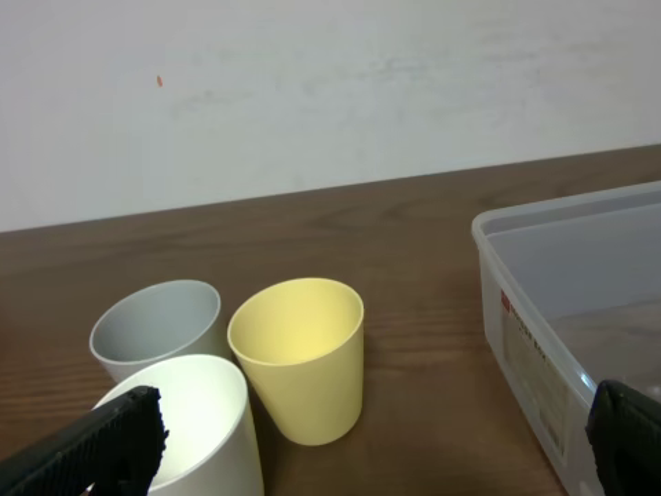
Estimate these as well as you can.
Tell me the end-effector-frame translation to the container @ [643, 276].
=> right: 218mm / down: 100mm / forward: 239mm
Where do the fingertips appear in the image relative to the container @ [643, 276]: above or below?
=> below
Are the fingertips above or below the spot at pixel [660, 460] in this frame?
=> above
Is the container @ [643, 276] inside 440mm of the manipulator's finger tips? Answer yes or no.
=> yes
